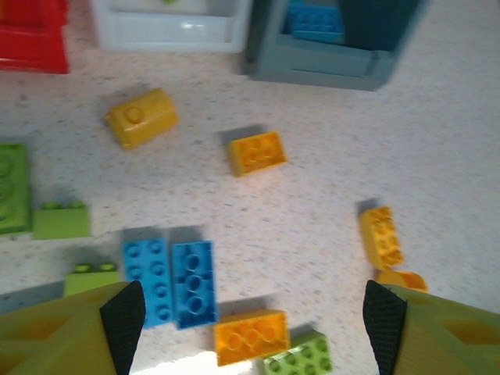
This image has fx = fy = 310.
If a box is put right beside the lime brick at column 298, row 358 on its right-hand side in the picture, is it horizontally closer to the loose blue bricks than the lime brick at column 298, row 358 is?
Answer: No
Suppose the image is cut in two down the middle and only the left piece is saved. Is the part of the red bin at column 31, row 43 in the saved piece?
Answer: Yes
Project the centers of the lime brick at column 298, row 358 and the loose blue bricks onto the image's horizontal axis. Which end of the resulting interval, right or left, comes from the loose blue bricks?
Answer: Left
